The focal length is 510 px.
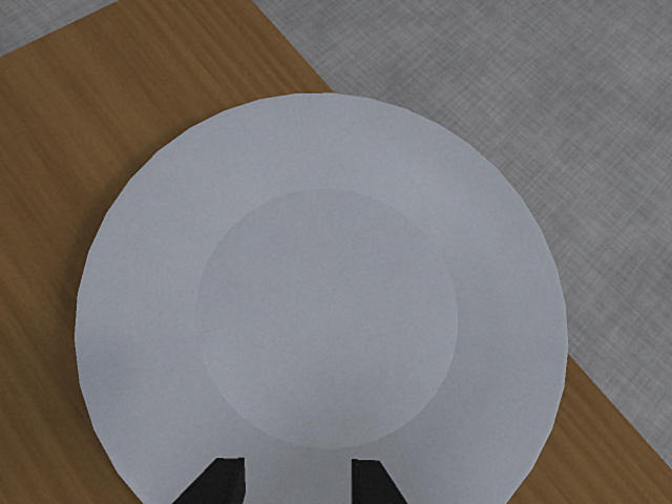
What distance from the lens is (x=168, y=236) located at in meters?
0.252

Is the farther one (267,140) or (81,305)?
(267,140)

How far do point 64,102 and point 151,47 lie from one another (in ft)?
0.193

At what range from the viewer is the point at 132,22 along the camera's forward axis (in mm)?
304

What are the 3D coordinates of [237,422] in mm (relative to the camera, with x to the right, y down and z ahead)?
(-45, 78, 234)

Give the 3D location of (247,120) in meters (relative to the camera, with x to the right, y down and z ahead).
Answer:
(-0.047, -0.070, 0.269)

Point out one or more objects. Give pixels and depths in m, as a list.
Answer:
- plate [321, 310]: 0.256 m

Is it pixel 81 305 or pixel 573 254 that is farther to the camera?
pixel 573 254

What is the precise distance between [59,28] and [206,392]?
0.228 meters

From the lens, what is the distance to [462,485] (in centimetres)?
22.5

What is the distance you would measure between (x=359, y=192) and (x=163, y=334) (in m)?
0.125

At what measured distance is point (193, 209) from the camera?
259 mm

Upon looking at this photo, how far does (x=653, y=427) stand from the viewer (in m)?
0.261

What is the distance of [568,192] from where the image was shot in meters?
0.301

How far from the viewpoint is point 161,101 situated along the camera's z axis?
11.38 inches

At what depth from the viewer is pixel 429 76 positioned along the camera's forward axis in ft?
1.042

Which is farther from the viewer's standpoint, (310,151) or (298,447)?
(310,151)

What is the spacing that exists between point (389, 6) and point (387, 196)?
0.459 ft
